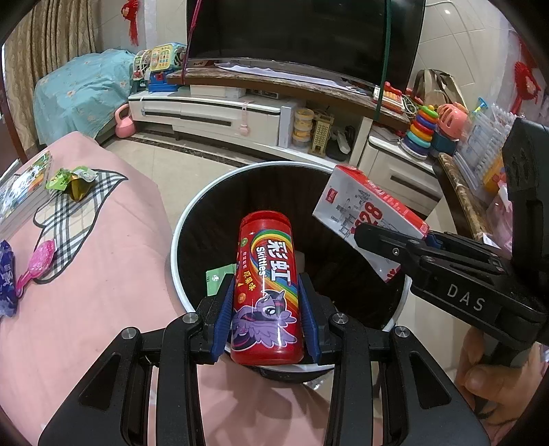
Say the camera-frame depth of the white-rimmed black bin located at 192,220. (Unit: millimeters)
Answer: 180 millimeters
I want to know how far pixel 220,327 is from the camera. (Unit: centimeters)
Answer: 7.7 centimeters
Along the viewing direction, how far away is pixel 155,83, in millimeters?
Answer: 1027 millimeters
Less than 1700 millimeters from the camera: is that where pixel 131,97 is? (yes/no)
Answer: Yes
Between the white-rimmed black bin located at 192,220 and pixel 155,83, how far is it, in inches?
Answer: 55.9 inches
